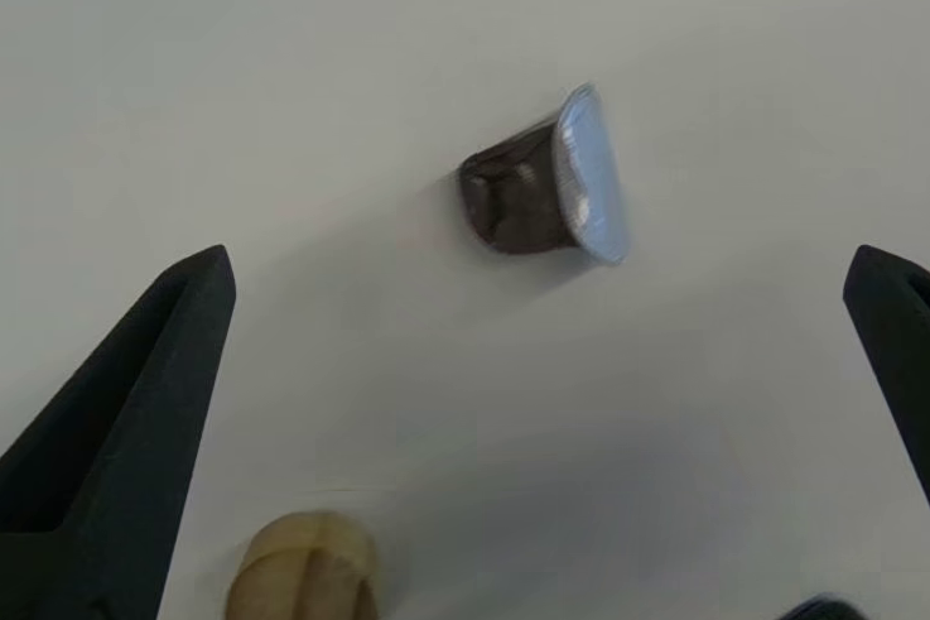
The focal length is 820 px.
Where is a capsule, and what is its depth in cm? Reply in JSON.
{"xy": [541, 183], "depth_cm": 15.7}
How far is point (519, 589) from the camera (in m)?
0.189
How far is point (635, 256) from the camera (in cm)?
18.1
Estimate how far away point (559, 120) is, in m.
0.149
